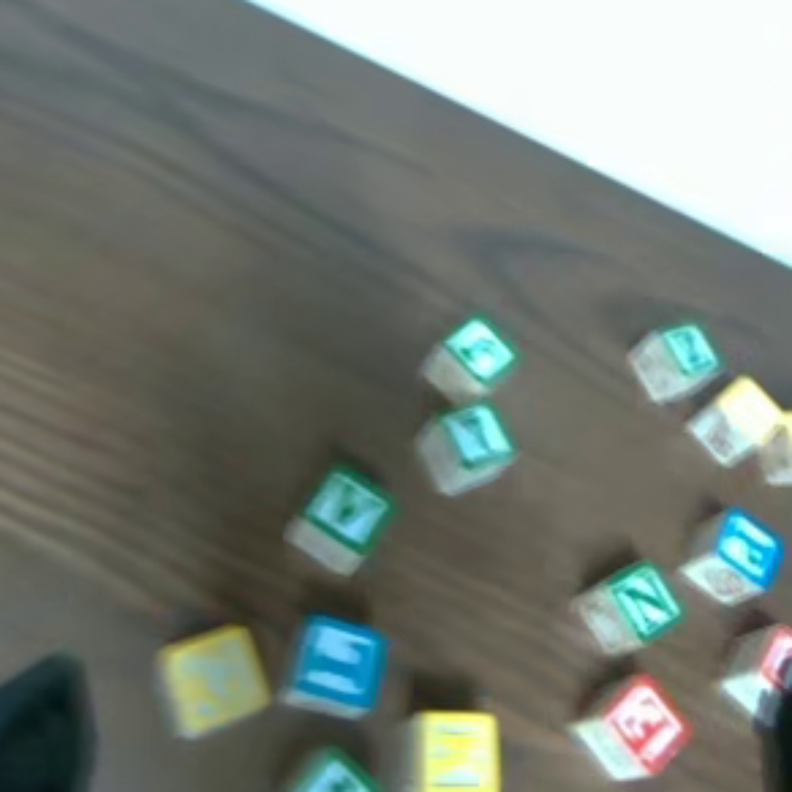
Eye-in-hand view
How wide does the hand have to open to take the blue block at (344, 651)?
(1) 0.02 metres
(2) 0.05 metres
(3) 0.01 metres
(4) 0.03 metres
4
How wide does the hand have to open to take the butterfly block at (635, 733)?
(1) 0.04 metres
(2) 0.02 metres
1
The blue block at (344, 651) and the butterfly block at (635, 733): distance?
(1) 0.24 metres
(2) 0.07 metres
(3) 0.13 metres
3
Let me know the depth of the butterfly block at (635, 733).
(1) 0.23 metres
(2) 0.15 metres
(3) 0.10 metres
(4) 0.36 metres
4
how far away is the blue block at (344, 651) from the camera in this shot
(1) 1.64 metres
(2) 0.16 metres
(3) 0.75 metres
(4) 0.34 metres
4
